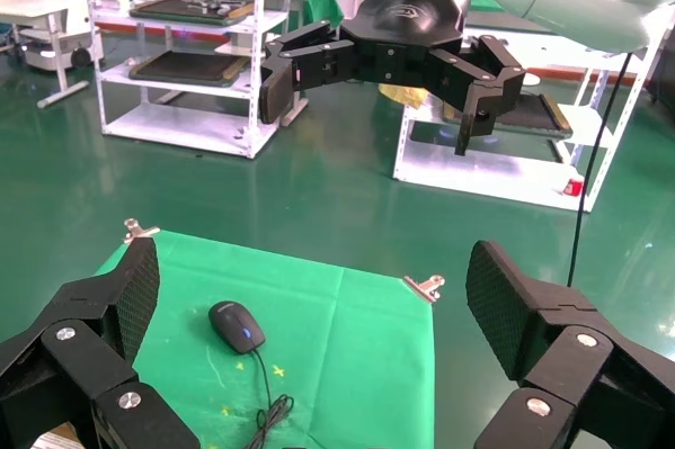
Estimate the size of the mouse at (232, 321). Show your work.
Actual size ≈ 8.8 cm
Opposite edges: (217, 303), (255, 348)
Apparent size = √((255 - 217)² + (348 - 303)²) = 59 px
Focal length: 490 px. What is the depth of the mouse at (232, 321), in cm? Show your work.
Depth = focal length · actual size / apparent size = 490 · 8.8 / 59 = 73.1 cm
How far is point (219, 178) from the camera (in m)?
2.49
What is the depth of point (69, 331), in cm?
10.4
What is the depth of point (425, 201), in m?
2.38
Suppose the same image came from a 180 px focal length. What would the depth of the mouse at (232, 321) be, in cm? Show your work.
Depth = focal length · actual size / apparent size = 180 · 8.8 / 59 = 26.8 cm
